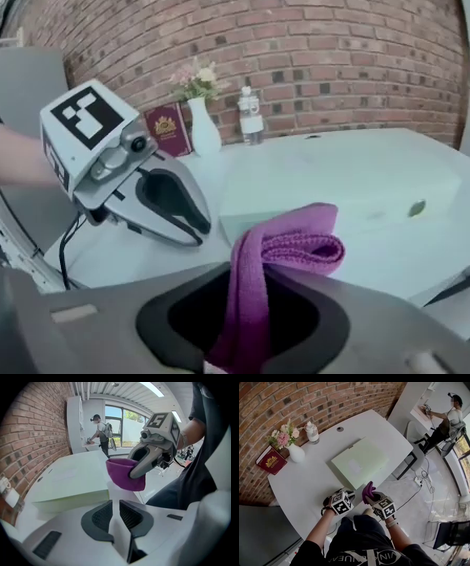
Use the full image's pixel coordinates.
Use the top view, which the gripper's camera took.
Input: What's the depth of the spot at 273,130 in this frame? In cm, please. Answer in a sentence.
Output: I'd say 61.2 cm.
Input: Tell me how far into the scene the spot at 191,71 sits, measured from the camera. In cm, please. Tell me briefly.
Output: Roughly 41.4 cm from the viewpoint.
Input: More than 30 cm between the camera and the spot at 282,100? (Y/N)
Output: Y
Input: Depth estimate for the spot at 123,268, please. In cm, please. Tell me briefly.
Output: About 19.8 cm.
Input: I'm wondering how far the spot at 248,91 is from the spot at 222,250. In cm, please. Answer in a sentence.
Output: The distance is about 51.7 cm.
Input: The spot at 282,100 is how far from the spot at 191,71? In cm, please. Answer in a sentence.
Output: They're about 34.1 cm apart.
Input: Depth ordering question: the spot at 371,81 in front of the spot at 222,250 relative to the camera? (Y/N)
Output: N
Input: Between the spot at 273,130 and the spot at 371,81, how far is it? In cm, please. Tell me briefly.
Output: Somewhere around 47.0 cm.
